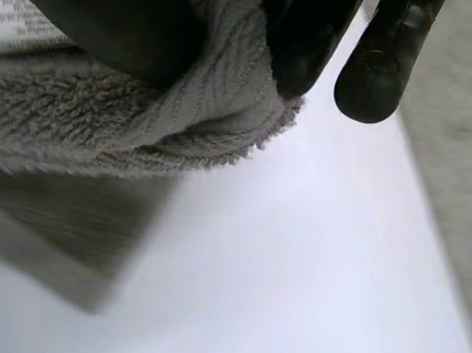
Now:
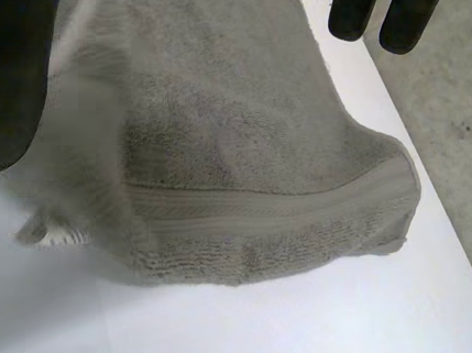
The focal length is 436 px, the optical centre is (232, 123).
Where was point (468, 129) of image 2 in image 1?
[464, 130]
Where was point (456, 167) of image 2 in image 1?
[446, 168]
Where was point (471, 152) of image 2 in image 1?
[464, 155]
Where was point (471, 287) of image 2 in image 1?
[443, 291]
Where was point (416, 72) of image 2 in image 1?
[418, 63]
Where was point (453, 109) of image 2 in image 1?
[452, 108]
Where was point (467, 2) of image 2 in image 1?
out of view
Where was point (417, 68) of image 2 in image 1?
[420, 60]
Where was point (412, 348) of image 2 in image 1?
out of view
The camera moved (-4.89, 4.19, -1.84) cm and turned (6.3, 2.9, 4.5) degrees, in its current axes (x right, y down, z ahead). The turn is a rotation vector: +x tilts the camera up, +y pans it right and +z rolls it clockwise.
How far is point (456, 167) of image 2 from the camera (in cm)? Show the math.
Same point in image 1: (446, 168)
Lens distortion: small
Corrected for the turn = (446, 168) rotated by (-6.3, -2.9, -4.5) degrees = (427, 199)
Shift in y = 199 - 167 = 32 px
Pixels from centre = 199 - 123 = 76 px
Depth = (focal length * move down - pixels from centre * move ahead) / shift = (436 * 4.19 - 76 * (-1.84)) / 32 = (1826.84 - (-139.84)) / 32 = 1966.68 / 32 = 61.5 cm
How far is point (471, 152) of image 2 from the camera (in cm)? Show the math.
Same point in image 1: (464, 155)
Lens distortion: small
Corrected for the turn = (464, 155) rotated by (-6.3, -2.9, -4.5) degrees = (443, 185)
Shift in y = 185 - 152 = 33 px
Pixels from centre = 185 - 123 = 62 px
Depth = (focal length * move down - pixels from centre * move ahead) / shift = (436 * 4.19 - 62 * (-1.84)) / 33 = (1826.84 - (-114.08)) / 33 = 1940.92 / 33 = 58.8 cm
